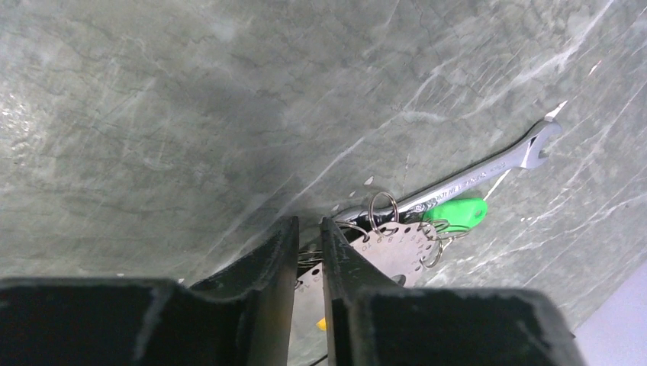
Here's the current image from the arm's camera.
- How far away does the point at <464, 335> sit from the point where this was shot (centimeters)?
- The depth is 3 cm.
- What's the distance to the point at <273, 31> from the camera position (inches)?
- I'd estimate 4 in.
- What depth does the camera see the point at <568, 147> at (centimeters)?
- It's roughly 24 cm from the lens.
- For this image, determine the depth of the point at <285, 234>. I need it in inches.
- Depth: 5 in.
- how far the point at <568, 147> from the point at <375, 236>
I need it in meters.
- Just about 0.17 m.
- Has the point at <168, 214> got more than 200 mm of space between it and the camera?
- No.
